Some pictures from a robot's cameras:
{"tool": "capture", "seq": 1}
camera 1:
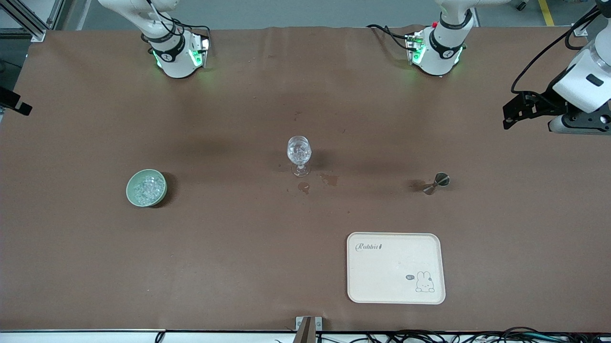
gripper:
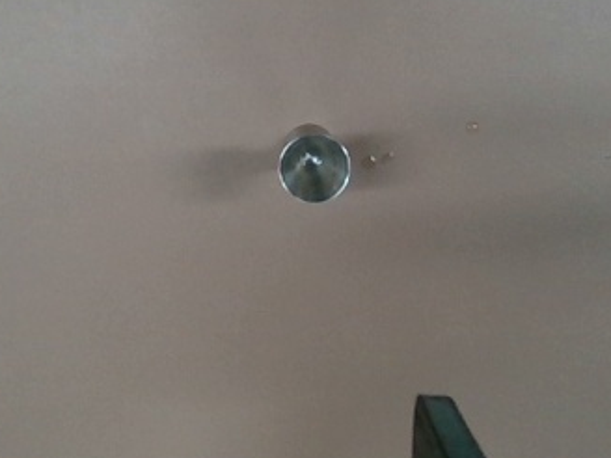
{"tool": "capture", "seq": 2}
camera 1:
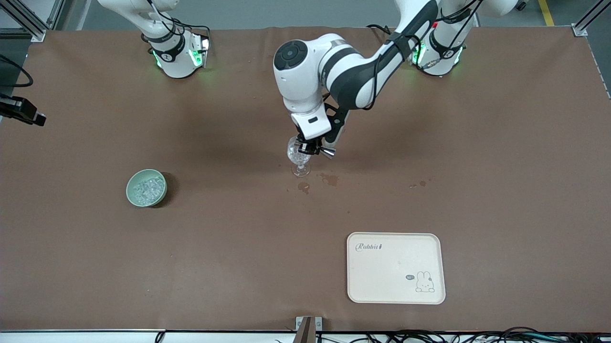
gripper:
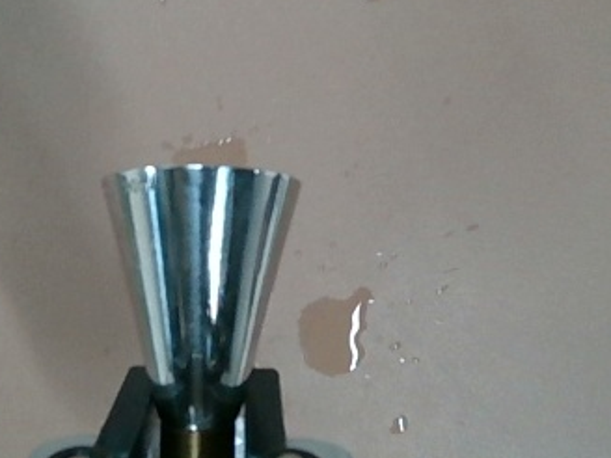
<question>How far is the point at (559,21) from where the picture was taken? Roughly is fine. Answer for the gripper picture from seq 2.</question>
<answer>387 millimeters.</answer>
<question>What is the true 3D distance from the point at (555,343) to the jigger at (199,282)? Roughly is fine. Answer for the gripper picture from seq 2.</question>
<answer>307 millimeters.</answer>
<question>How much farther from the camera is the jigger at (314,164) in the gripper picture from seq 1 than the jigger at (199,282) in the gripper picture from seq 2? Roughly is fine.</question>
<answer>446 millimeters.</answer>
